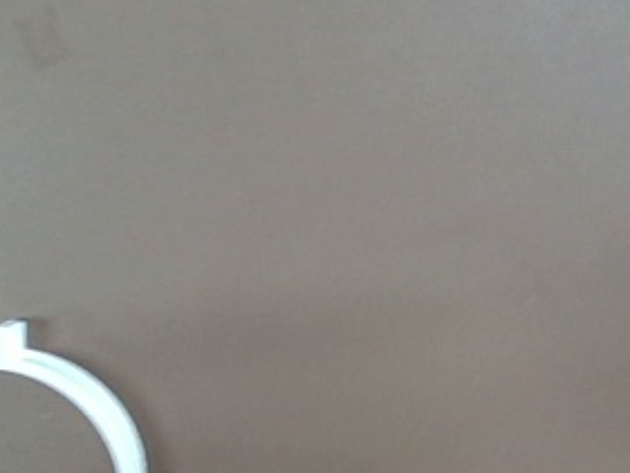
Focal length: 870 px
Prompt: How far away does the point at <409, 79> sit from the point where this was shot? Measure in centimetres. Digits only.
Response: 49.9

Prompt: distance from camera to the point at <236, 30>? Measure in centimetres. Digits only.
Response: 50.5

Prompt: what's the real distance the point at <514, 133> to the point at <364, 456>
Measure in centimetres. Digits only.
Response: 21.3

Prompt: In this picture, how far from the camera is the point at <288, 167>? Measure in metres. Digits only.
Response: 0.512

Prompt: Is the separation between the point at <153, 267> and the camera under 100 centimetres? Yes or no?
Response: yes

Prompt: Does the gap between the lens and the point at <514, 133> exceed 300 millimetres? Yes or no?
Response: yes

